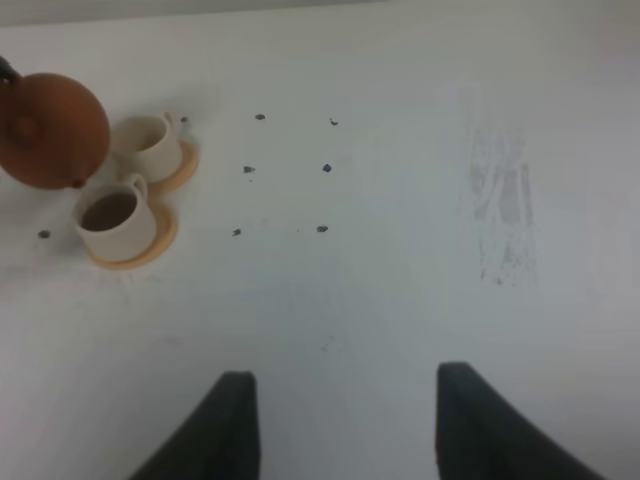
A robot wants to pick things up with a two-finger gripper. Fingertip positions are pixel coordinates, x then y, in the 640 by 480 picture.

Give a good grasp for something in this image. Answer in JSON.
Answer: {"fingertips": [[71, 231], [172, 227]]}

